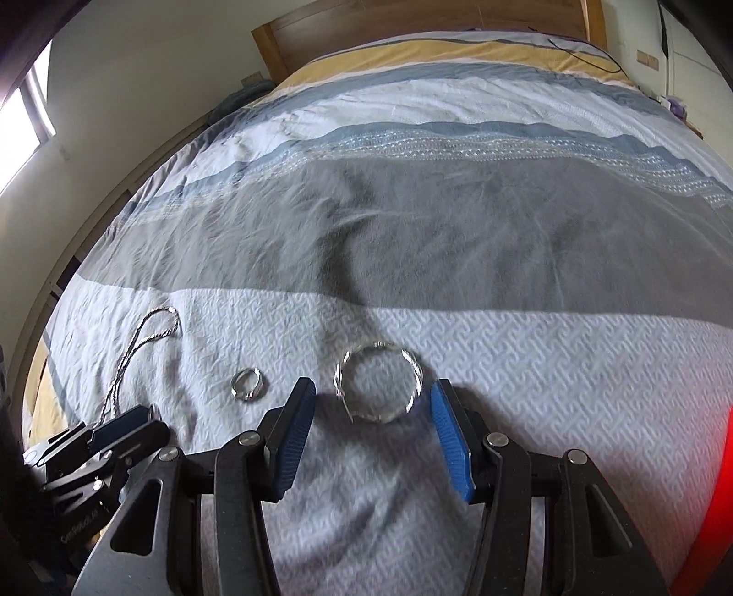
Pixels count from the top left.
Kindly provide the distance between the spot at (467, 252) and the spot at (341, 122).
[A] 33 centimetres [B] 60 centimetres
A
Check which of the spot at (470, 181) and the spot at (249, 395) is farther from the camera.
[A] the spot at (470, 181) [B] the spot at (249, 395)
A
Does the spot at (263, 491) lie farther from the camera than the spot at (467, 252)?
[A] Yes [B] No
B
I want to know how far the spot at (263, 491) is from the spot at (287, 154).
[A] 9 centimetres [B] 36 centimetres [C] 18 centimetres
B
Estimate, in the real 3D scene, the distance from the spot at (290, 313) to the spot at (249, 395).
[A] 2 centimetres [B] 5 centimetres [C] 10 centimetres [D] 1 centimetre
B
